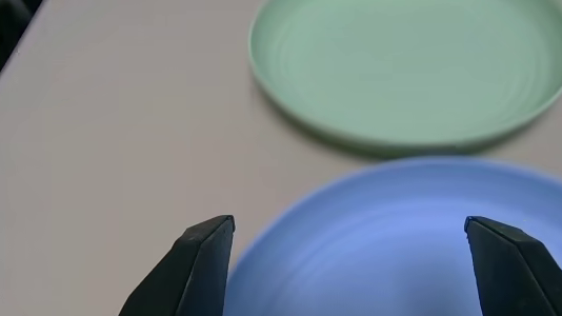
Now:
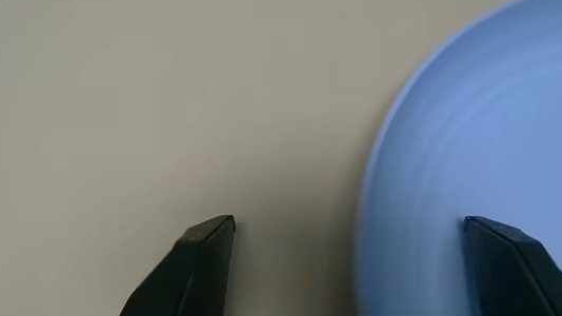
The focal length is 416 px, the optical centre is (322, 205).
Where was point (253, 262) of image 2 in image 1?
out of view
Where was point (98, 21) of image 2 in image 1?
[14, 239]
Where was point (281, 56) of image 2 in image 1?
[157, 250]
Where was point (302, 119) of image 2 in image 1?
hidden
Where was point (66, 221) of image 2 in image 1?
out of view
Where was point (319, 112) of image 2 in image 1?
hidden
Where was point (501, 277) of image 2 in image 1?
on the gripper
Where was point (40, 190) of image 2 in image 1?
out of view
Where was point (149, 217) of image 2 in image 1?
out of view
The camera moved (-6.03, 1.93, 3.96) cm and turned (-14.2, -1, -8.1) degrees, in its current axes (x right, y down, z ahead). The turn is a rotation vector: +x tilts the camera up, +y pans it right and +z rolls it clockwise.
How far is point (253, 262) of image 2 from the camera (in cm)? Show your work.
Match in image 1: out of view, so can't triangulate
Depth ≈ 13.2 cm
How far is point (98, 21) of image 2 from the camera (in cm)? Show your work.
Match in image 1: (14, 239)
Lens distortion: small
Without the rotation = (14, 239) rotated by (14.2, 1, 8.1) degrees = (24, 92)
Shift in x = 24 - 98 = -74 px
Pixels from centre = 24 - 322 = -298 px
Depth = (focal length * move right - pixels from centre * move ahead) / shift = (416 * (-6.03) - (-298) * 3.96) / (-74) = (-2508.48 - (-1180.08)) / (-74) = -1328.4 / (-74) = 18.0 cm
